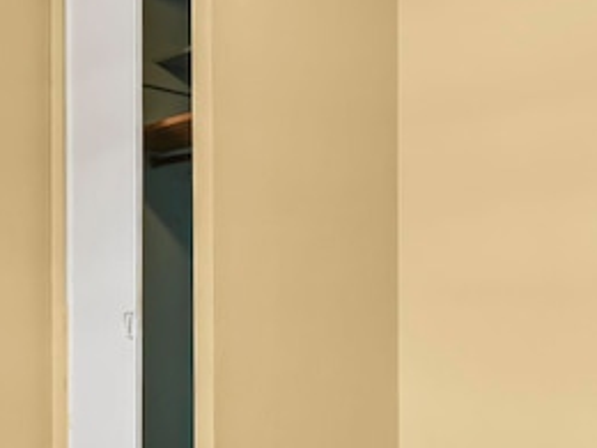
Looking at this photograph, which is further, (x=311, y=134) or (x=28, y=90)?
(x=28, y=90)

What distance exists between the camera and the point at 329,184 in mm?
2329

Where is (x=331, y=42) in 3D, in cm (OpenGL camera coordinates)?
(11, 56, -237)

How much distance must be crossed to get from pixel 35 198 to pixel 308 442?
4.40 ft

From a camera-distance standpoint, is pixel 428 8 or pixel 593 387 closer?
pixel 593 387

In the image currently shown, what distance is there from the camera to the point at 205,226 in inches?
79.5

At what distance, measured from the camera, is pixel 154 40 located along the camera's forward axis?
318cm

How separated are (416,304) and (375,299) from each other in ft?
0.49

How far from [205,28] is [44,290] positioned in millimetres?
1219

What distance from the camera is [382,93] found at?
253 centimetres

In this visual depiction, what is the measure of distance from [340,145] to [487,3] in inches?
24.7

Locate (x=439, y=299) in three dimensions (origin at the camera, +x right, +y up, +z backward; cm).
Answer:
(47, -25, -242)

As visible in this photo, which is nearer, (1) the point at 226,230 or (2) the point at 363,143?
(1) the point at 226,230

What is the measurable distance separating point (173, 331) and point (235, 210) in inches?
49.6

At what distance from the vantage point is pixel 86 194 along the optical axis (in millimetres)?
2616

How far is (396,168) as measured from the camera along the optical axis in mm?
2565

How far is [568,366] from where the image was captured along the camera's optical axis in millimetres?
2091

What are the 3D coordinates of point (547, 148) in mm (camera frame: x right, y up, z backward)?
(731, 216, -2188)

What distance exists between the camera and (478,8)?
7.82 ft

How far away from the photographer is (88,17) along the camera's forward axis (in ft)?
8.71

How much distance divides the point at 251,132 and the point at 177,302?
1.28 meters
